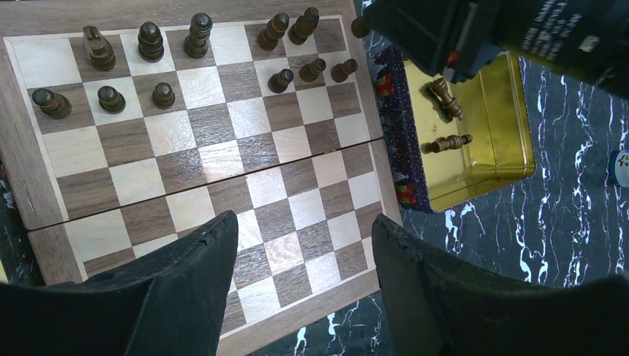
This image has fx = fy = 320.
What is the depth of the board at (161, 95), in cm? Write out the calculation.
Actual size ~ 25.0 cm
Edges: (34, 129), (347, 47)
Apparent size = sqrt((347 - 34)**2 + (129 - 47)**2) = 324 px
Distance from the camera = focal length * actual size / apparent size = 320 * 25.0 / 324 = 24.7 cm
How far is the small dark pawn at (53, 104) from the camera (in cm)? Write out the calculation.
Actual size ~ 2.5 cm
Edges: (33, 91), (69, 114)
Apparent size = sqrt((69 - 33)**2 + (114 - 91)**2) = 43 px
Distance from the camera = focal length * actual size / apparent size = 320 * 2.5 / 43 = 18.6 cm
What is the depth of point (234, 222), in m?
0.14
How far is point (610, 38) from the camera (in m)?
0.14
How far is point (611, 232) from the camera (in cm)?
54.3
